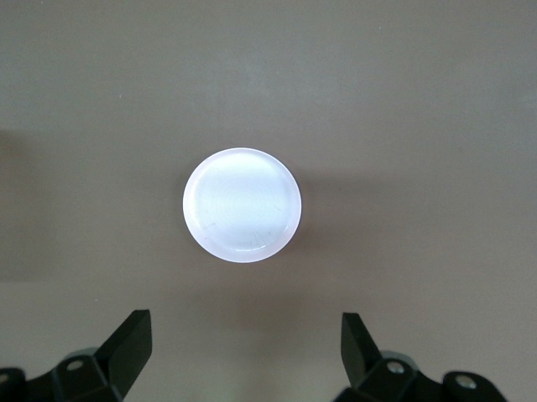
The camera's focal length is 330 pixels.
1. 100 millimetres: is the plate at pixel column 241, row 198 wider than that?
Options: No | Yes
Yes
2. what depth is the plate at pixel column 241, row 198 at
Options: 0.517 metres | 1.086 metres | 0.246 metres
0.517 metres
